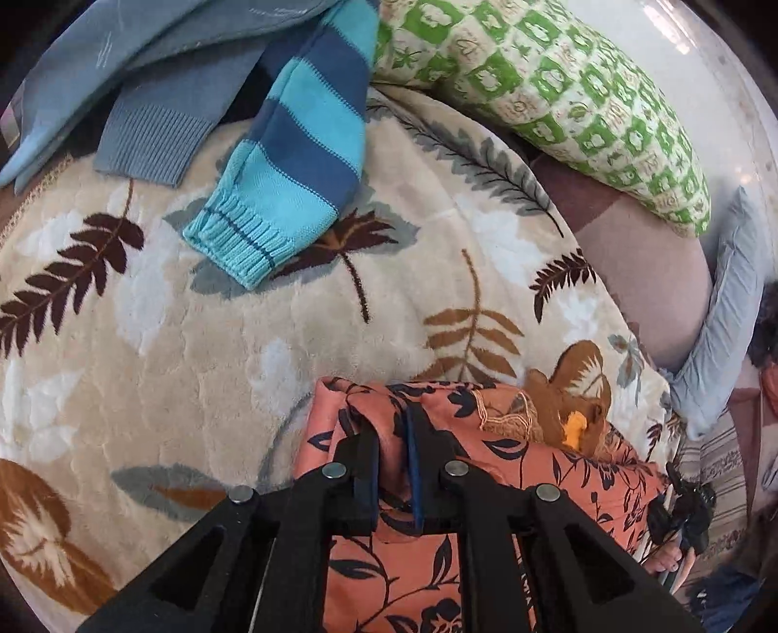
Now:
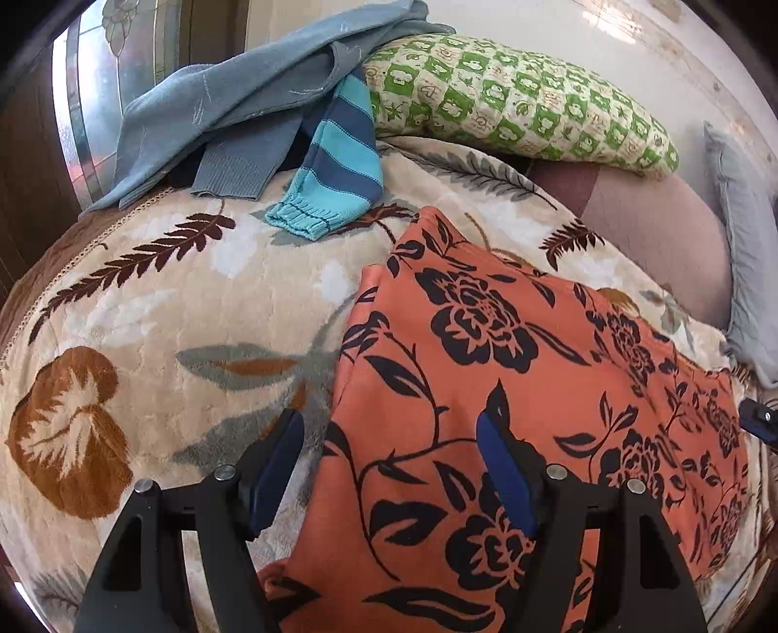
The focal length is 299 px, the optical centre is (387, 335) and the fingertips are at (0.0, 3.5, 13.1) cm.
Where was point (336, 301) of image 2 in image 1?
[282, 412]
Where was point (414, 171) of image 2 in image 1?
[409, 157]
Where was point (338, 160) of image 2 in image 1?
[303, 125]
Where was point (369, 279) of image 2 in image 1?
[324, 412]
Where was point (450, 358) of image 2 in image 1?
[403, 535]
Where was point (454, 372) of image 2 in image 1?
[408, 548]
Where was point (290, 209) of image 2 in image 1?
[218, 225]
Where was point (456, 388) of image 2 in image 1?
[406, 560]
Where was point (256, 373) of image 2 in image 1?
[203, 505]
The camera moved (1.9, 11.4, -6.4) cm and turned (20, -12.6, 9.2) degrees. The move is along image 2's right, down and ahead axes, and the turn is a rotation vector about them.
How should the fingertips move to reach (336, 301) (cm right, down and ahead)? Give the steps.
Match in image 1: (282, 412)
Lens distortion: small
Corrected for the turn = (282, 412) rotated by (-20, 12.6, -9.2) degrees = (364, 546)
Parallax in y = 546 - 301 = 245 px
Pixels from centre = 546 - 335 = 211 px
Depth = (focal length * move down - pixels from centre * move ahead) / parallax = (299 * 11.4 - 211 * (-6.4)) / 245 = (3408.6 - (-1350.4)) / 245 = 4759 / 245 = 19.4 cm
Right of the camera = (x - centre x) * depth / focal length = (336 - 387) * 19.4 / 299 = -3.3 cm
Down from the camera = (y - centre y) * depth / focal length = (301 - 335) * 19.4 / 299 = -2.2 cm
From the fingertips = (right, down, depth) - fingertips = (-3.3, -2.2, 19.4) - (0.0, 3.5, 13.1) = (-3.3, -5.7, 6.3) cm
If I closed now, would that point be between the fingertips? no
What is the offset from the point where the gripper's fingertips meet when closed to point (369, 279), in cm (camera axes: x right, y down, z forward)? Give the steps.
Match in image 1: (324, 412)
Lens distortion: small
Corrected for the turn = (324, 412) rotated by (-20, 12.6, -9.2) degrees = (410, 543)
Parallax in y = 543 - 279 = 264 px
Pixels from centre = 543 - 335 = 208 px
Depth = (focal length * move down - pixels from centre * move ahead) / parallax = (299 * 11.4 - 208 * (-6.4)) / 264 = (3408.6 - (-1331.2)) / 264 = 4739.8 / 264 = 18.0 cm
Right of the camera = (x - centre x) * depth / focal length = (369 - 387) * 18.0 / 299 = -1.1 cm
Down from the camera = (y - centre y) * depth / focal length = (279 - 335) * 18.0 / 299 = -3.4 cm
From the fingertips = (right, down, depth) - fingertips = (-1.1, -3.4, 18.0) - (0.0, 3.5, 13.1) = (-1.1, -6.9, 4.9) cm
If I closed now, would that point be between the fingertips? no
